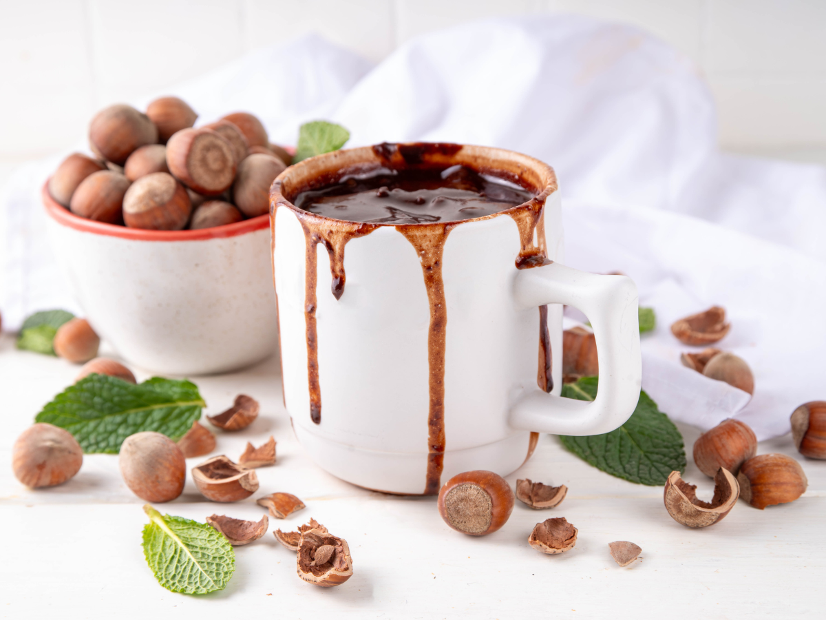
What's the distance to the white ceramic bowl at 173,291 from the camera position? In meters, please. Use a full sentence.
The white ceramic bowl at 173,291 is at a depth of 0.443 meters.
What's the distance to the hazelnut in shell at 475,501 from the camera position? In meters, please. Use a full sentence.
The hazelnut in shell at 475,501 is at a depth of 0.368 meters.
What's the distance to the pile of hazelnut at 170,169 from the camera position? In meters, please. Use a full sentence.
The pile of hazelnut at 170,169 is at a depth of 0.437 meters.
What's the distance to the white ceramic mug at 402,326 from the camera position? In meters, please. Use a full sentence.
The white ceramic mug at 402,326 is at a depth of 0.363 meters.
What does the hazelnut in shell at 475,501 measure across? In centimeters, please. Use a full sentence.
To grasp the hazelnut in shell at 475,501, the gripper must open about 2.2 centimeters.
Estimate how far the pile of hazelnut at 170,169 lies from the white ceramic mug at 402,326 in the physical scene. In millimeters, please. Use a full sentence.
The white ceramic mug at 402,326 and the pile of hazelnut at 170,169 sit about 122 millimeters from each other.
